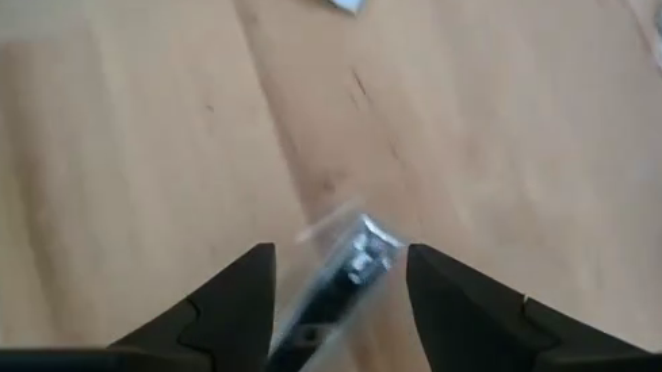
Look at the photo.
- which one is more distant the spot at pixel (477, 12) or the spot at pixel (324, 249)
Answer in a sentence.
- It would be the spot at pixel (477, 12).
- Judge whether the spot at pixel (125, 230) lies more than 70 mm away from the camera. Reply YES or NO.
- YES
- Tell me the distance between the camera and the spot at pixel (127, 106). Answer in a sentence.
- The camera is 133 mm from the spot at pixel (127, 106).
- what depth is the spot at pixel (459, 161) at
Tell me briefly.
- Looks like 145 mm.
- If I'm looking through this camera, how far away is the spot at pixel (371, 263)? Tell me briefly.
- 133 mm from the camera.
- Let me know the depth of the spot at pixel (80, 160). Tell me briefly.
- Looks like 128 mm.
